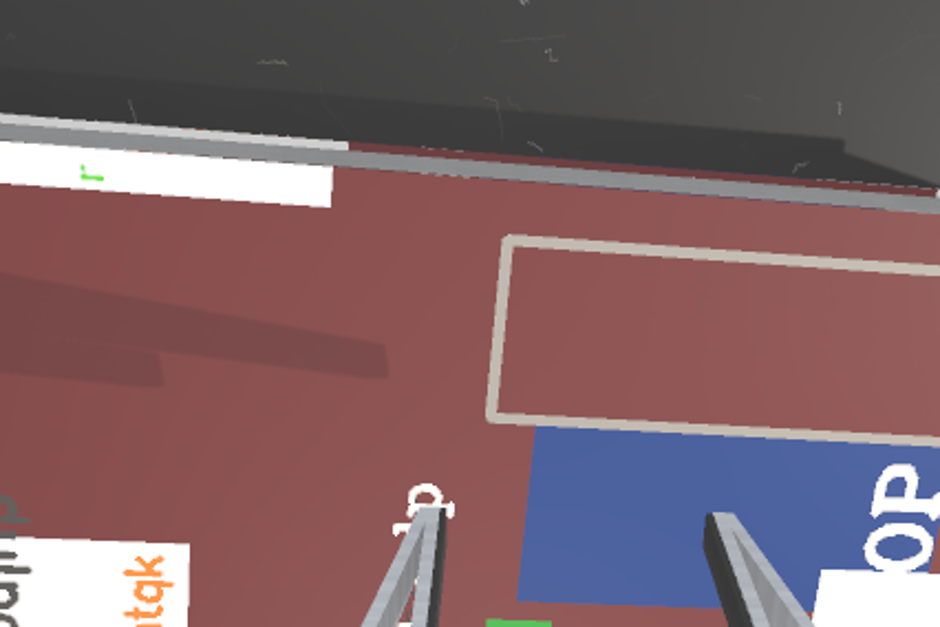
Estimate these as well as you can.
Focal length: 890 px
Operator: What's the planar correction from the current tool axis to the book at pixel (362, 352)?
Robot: 3.0 cm left, then 1.0 cm up
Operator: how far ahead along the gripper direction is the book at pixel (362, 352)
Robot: 2.8 cm
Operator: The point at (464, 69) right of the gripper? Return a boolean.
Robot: false
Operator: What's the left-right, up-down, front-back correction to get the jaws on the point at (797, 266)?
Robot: 3.6 cm right, then 2.2 cm up, then 3.4 cm forward
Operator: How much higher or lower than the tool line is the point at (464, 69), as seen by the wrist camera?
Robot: 4.8 cm up
